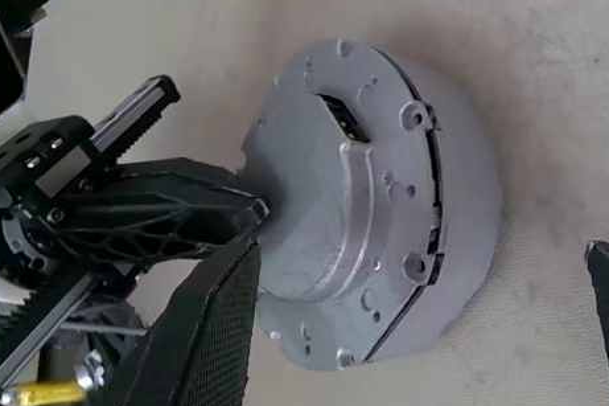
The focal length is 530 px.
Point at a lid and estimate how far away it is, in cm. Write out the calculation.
Position in the image: (342, 220)
Edges: (359, 42), (388, 357)
Apparent size = √((388 - 359)² + (357 - 42)²) = 316 px
Real size ≈ 8.4 cm
Distance = focal length · real size / apparent size = 530 · 8.4 / 316 = 14.1 cm
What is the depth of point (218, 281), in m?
0.081
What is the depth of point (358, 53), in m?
0.141
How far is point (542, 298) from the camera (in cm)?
14.1
